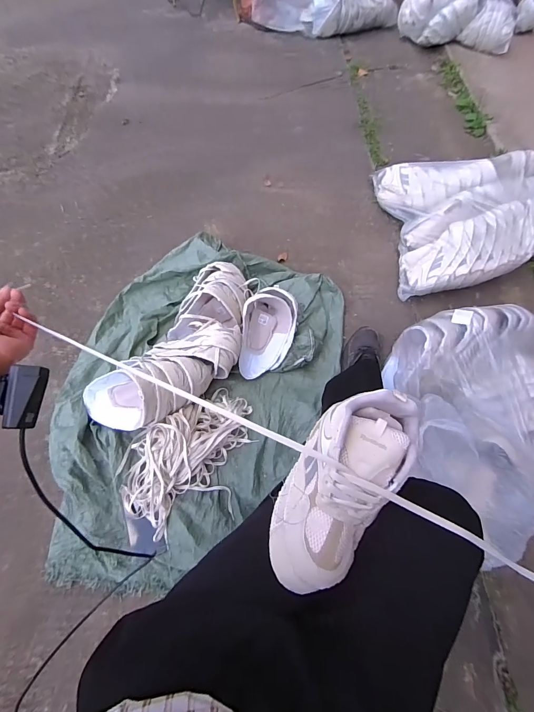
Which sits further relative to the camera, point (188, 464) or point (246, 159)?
point (246, 159)

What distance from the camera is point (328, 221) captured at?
3.961ft

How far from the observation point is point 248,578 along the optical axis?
1.354 ft

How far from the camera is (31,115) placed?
1.42 meters

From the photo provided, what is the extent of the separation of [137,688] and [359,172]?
1.53m

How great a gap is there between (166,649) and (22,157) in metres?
1.68

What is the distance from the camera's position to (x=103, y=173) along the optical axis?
4.178 feet

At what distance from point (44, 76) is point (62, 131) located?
473 mm

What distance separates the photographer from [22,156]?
1320 millimetres

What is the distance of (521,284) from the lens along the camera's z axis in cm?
105.0

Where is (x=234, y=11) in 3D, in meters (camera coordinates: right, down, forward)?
(-0.178, -1.892, 1.845)

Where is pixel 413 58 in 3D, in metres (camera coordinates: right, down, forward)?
(0.748, -1.522, 1.717)

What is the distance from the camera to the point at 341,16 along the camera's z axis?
1740mm

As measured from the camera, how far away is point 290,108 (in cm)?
151.9

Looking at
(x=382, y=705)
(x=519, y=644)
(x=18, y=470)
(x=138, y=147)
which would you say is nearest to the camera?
(x=382, y=705)

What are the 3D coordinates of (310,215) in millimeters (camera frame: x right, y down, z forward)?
(160, -511, 1217)

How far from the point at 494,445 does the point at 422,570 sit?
407mm

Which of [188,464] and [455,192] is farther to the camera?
[455,192]

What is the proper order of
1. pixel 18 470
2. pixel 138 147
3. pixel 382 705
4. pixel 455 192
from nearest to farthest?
pixel 382 705 < pixel 18 470 < pixel 455 192 < pixel 138 147

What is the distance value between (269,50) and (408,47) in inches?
28.65

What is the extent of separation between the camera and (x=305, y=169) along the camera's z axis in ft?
4.35

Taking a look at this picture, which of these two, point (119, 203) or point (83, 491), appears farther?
point (119, 203)

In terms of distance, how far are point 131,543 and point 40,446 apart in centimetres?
33.7
